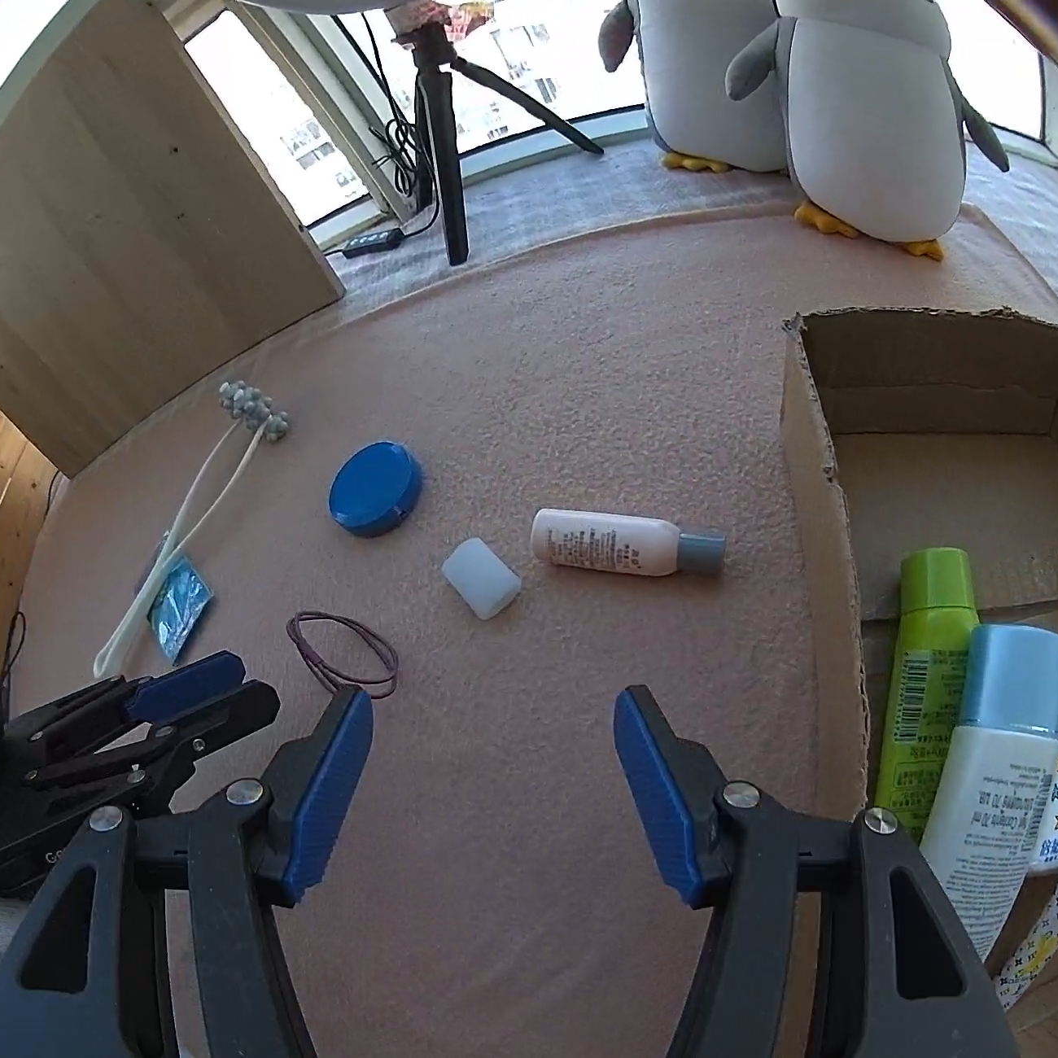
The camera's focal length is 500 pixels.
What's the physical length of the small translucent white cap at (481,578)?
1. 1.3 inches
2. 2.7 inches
1.
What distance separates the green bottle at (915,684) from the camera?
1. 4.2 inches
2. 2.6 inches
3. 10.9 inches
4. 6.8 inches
1.
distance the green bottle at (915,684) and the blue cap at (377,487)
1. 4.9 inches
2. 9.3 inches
2.
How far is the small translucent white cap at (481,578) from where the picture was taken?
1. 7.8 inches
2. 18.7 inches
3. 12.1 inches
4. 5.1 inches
1.
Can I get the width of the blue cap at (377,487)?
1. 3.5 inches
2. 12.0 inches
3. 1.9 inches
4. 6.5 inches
3.
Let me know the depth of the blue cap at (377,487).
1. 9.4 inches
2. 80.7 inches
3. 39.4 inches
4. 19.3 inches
1.
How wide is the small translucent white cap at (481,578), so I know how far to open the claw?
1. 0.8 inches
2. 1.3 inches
1.
